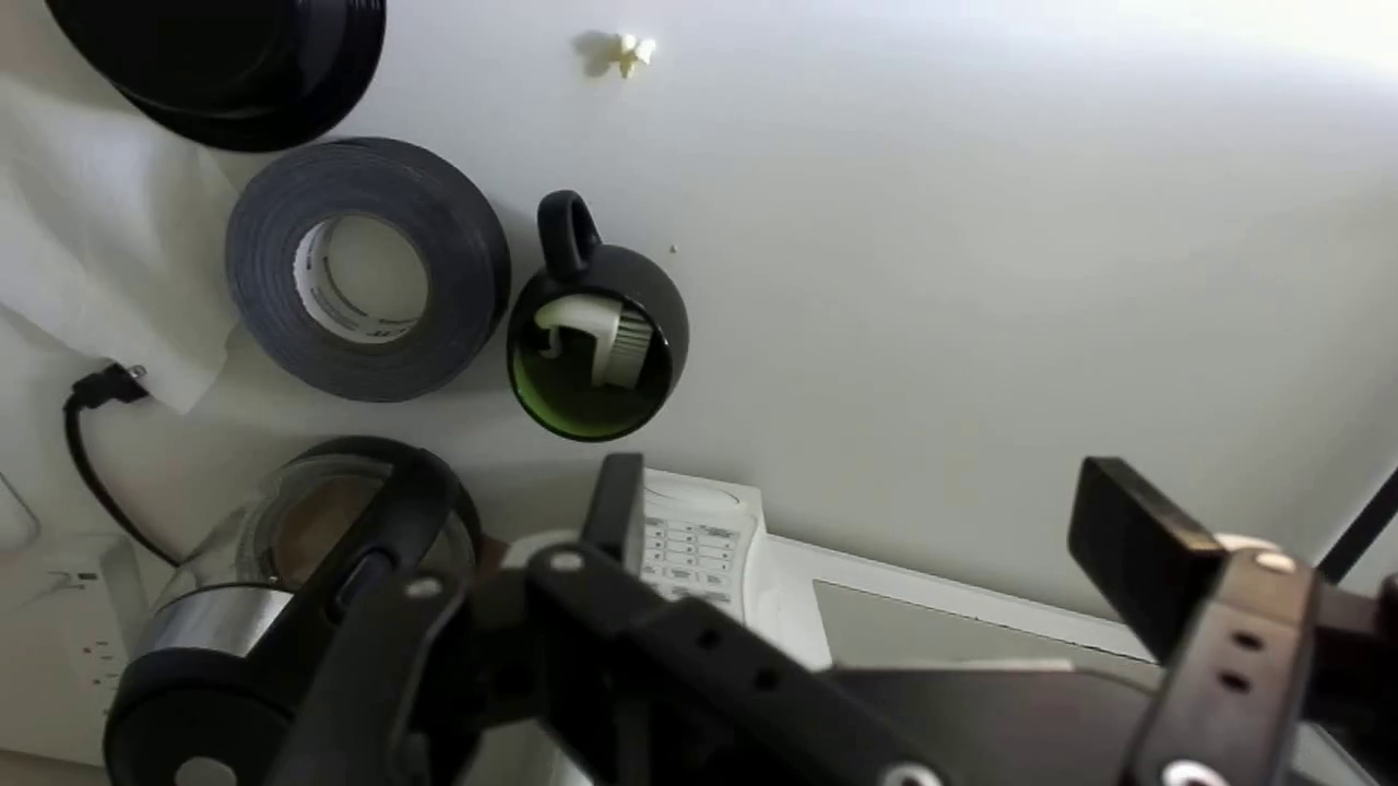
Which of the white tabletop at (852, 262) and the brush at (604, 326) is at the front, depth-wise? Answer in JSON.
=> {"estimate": "brush"}
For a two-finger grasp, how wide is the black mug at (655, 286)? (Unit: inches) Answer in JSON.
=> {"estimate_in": 4}
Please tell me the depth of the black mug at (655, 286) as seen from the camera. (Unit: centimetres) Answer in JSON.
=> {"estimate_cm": 44}
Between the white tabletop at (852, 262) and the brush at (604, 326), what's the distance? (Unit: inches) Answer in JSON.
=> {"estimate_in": 7}
